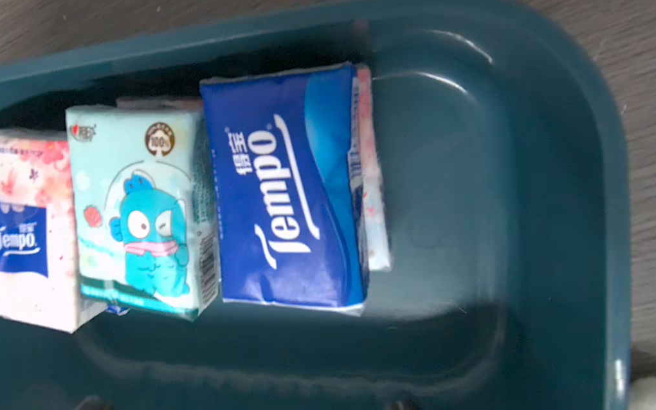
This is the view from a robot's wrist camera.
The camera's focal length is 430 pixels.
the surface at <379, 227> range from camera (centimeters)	17.1
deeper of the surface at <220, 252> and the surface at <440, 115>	surface at <440, 115>
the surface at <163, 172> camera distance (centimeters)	14.0
